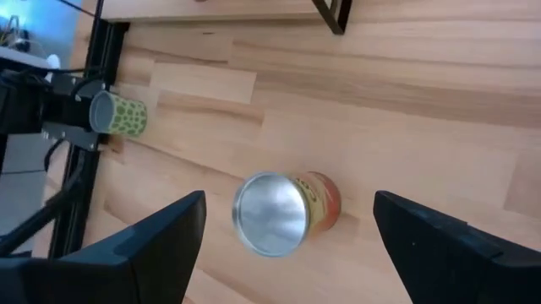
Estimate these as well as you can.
By how much should the gripper move forward to bring its tips level with the silver-topped orange corn can? Roughly is fine.
=> 89 millimetres forward.
Based on the wrist camera, what up or down move of the end effector aligns it with the silver-topped orange corn can? Roughly is fine.
=> Moving 61 millimetres down aligns it.
